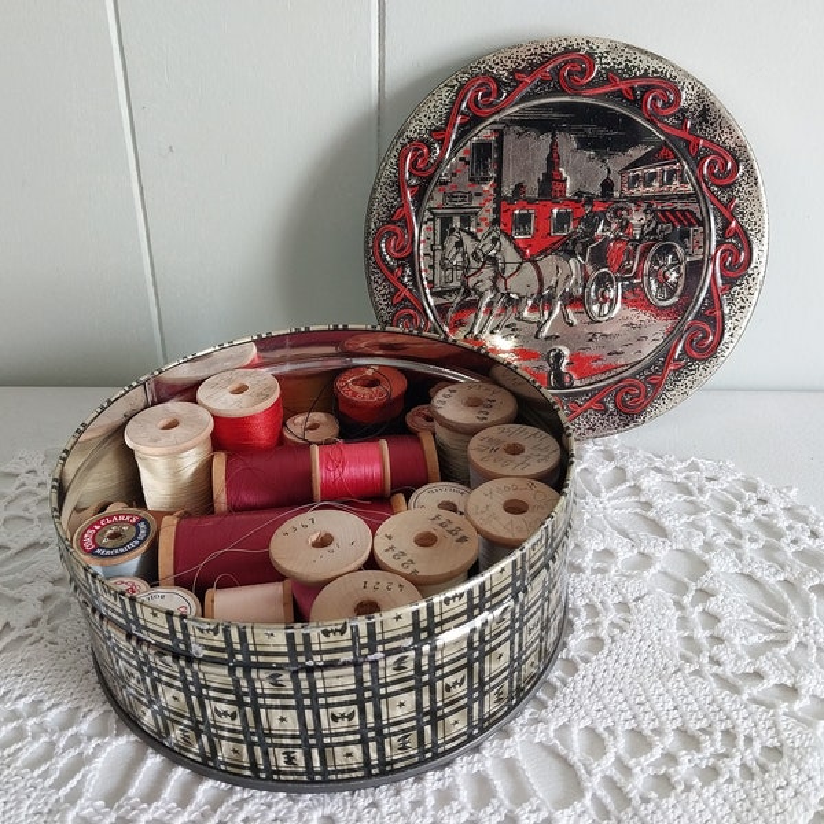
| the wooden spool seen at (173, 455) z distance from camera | 51.0 cm |
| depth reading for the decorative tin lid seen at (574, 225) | 55.4 cm |
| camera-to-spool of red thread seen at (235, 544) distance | 48.6 cm |
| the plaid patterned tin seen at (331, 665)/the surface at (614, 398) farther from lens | the surface at (614, 398) |
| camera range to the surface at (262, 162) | 56.1 cm |
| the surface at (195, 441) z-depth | 51.1 cm |
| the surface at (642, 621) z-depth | 49.7 cm |
